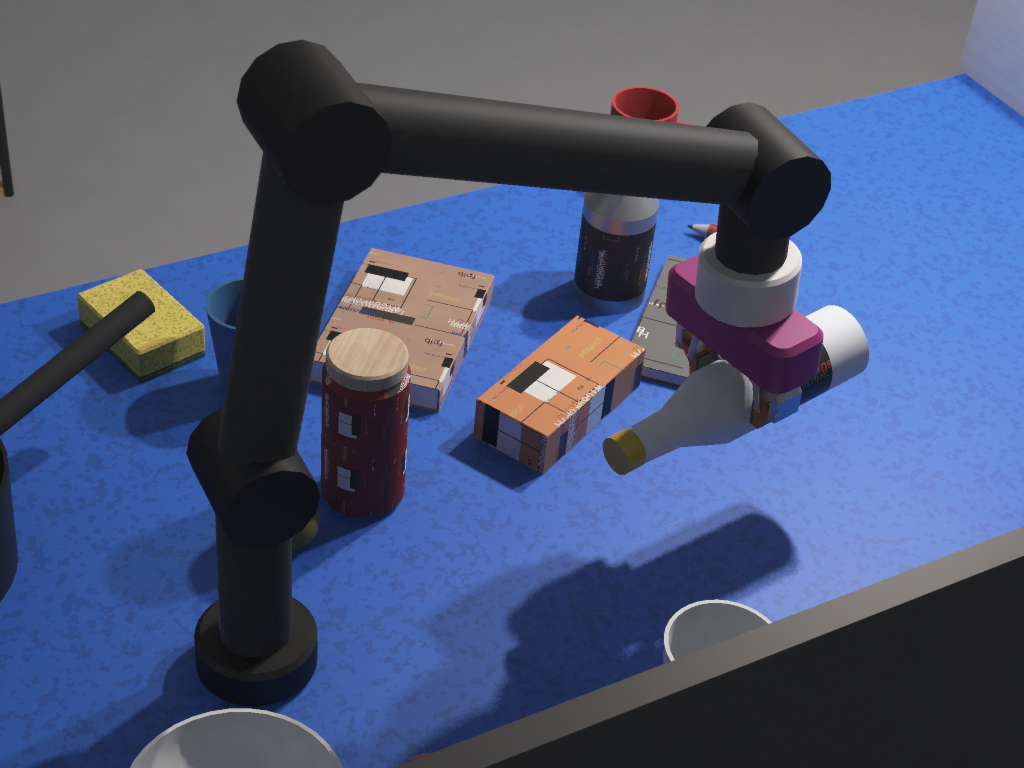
how far is pixel (358, 9) from the book near (415, 315) in real life
Give it in cm. A rough figure will do. Don't use digits. one hundred eighty-nine centimetres
how far is the jar near (364, 422) from the bottle near (730, 398) in real life
Give it in cm. A rough figure will do. Don't use digits. twenty-eight centimetres
how far is pixel (775, 83) from the box near (558, 394) in real life
Give it in cm. A rough figure will do. Don't use digits. one hundred ninety-one centimetres
how far is pixel (398, 202) from pixel (773, 385) in real life
Give it in cm. A rough figure will do. Don't use digits. one hundred sixty-seven centimetres
how far is pixel (824, 553) from pixel (362, 482) in real life
Give it in cm. A rough figure will do. Don't use digits. thirty-eight centimetres
